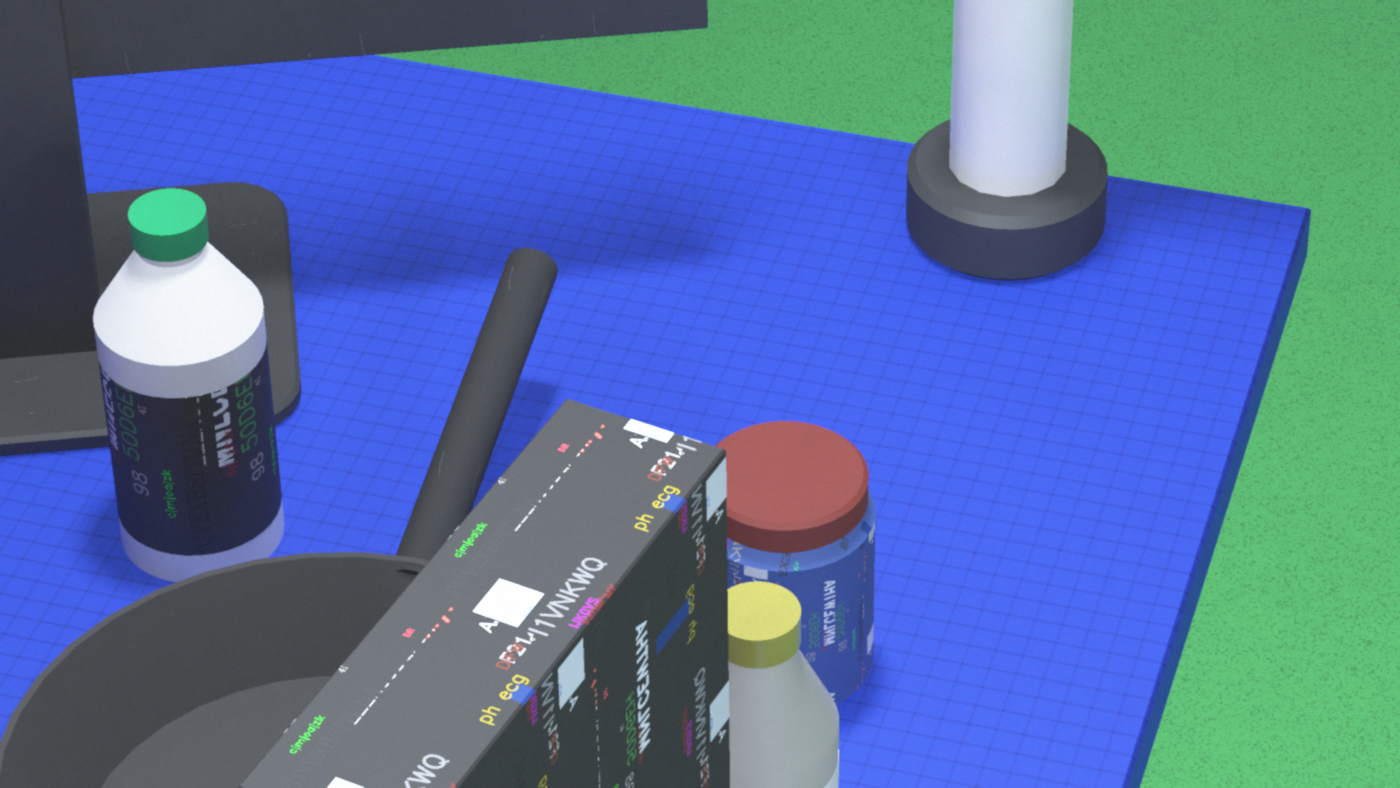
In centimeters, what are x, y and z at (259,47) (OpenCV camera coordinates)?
(-18.2, -14.3, 181.3)

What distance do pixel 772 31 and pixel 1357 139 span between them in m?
0.433

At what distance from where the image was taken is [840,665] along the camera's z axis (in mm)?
1688

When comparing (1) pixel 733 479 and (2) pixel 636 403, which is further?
(2) pixel 636 403

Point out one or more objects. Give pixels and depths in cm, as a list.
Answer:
- bottle [187,398]: 170.7 cm

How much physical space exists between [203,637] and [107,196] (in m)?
0.317

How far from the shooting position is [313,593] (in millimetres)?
1713

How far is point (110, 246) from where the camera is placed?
75.79 inches

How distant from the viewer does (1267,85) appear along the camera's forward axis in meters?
3.134

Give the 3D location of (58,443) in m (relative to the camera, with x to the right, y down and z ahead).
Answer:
(-0.267, 0.021, 1.828)

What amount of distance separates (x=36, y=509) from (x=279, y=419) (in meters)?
0.109

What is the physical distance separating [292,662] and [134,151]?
1.204 feet

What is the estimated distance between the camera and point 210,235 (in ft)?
6.333

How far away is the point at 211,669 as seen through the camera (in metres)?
1.707

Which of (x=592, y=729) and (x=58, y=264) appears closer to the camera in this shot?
(x=592, y=729)

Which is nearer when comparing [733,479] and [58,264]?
[733,479]

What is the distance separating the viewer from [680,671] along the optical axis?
138.0cm

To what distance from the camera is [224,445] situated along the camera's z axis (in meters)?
1.727
